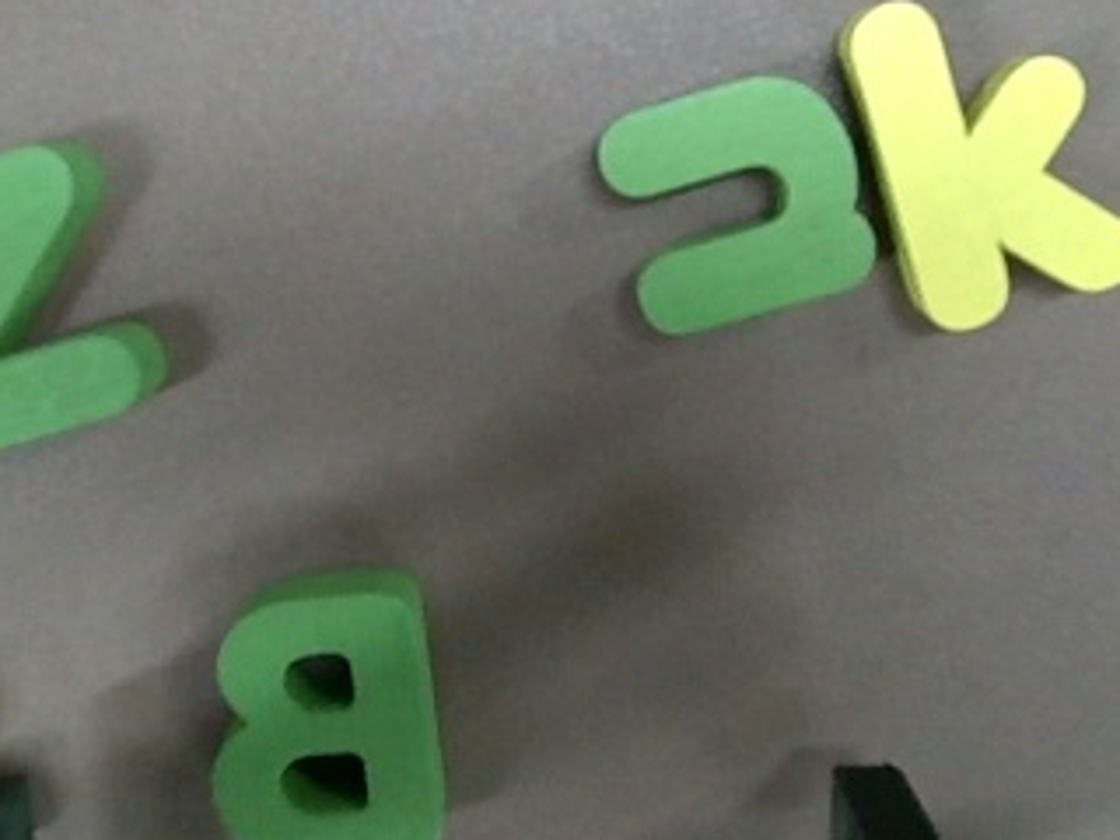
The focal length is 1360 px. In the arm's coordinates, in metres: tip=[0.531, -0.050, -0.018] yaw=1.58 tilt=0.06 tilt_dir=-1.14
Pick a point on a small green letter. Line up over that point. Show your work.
Small green letter: at (327, 768)
Going straight down, the gripper lands at: (436, 792)
Offset right in the picture ≈ -0.011 m
Offset up in the picture ≈ 0.009 m
Picture right, in the arm's axes = (cos(yaw), sin(yaw)) = (cos(1.58), sin(1.58)) = (-0.009, 1.000)
Picture up, in the arm's axes = (-sin(yaw), cos(yaw)) = (-1.000, -0.009)
Move = offset right · picture right + offset up · picture up = -0.011 · (-0.009, 1.000) + 0.009 · (-1.000, -0.009) = (-0.009, -0.011) m
Target = tip + move = (0.531, -0.050) + (-0.009, -0.011) = (0.522, -0.061) m
Length of the move = √((-0.009)² + (-0.011)²) = 0.014 m
Lined up before the move (within 0.02 m)? 0.014 < 0.02, so yes
